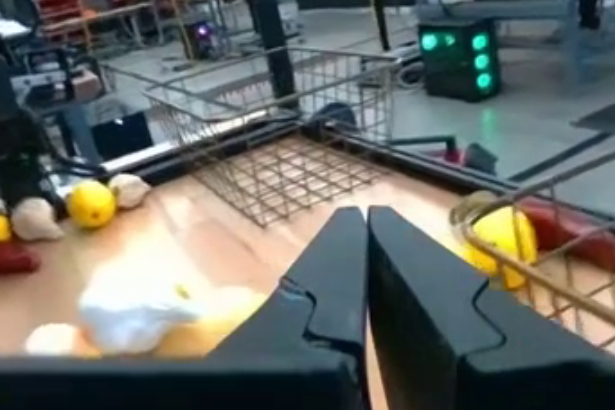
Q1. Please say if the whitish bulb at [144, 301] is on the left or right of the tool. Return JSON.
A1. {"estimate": "left"}

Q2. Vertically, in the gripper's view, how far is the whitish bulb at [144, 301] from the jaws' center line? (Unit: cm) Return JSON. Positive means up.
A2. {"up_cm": -15.1}

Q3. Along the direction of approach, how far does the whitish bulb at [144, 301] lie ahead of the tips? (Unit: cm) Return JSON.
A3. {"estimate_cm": 18.7}

